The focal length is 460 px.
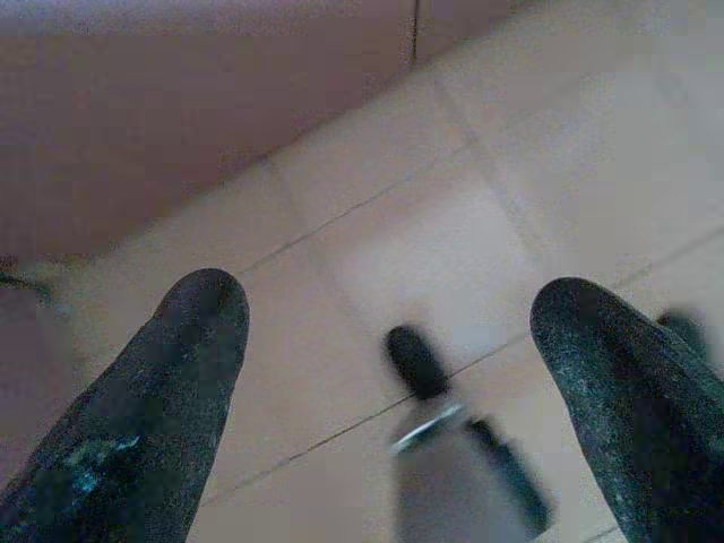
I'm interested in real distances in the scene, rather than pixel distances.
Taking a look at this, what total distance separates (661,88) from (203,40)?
0.664 metres

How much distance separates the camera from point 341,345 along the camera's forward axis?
0.694m

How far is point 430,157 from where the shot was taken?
2.318 ft

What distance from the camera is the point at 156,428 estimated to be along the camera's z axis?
0.202 ft

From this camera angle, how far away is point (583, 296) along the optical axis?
0.090 meters

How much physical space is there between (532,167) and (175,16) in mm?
528

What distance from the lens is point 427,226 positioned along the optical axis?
2.297 ft

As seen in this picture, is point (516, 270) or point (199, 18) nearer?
point (199, 18)

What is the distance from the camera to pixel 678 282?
2.171 feet

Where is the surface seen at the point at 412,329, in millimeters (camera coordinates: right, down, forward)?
(73, 88, 681)

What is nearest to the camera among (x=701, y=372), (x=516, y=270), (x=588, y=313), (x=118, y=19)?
(x=701, y=372)

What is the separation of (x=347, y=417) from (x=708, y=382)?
25.98 inches

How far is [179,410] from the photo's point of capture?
6.7 centimetres

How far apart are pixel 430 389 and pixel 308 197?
35.1 centimetres

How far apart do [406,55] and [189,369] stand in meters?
0.653

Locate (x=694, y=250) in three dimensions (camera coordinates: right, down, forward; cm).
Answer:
(49.1, -3.1, 66.2)

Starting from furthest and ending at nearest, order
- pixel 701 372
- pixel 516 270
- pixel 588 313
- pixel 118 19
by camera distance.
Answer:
pixel 516 270, pixel 118 19, pixel 588 313, pixel 701 372

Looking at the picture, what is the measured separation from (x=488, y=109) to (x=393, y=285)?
12.36 inches

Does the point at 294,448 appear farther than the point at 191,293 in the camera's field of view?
Yes

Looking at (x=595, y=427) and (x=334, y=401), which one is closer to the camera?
(x=595, y=427)

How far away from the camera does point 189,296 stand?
8.7cm

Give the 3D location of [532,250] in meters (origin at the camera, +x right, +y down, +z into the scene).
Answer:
(0.257, -0.031, 0.685)

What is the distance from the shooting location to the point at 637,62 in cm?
68.8
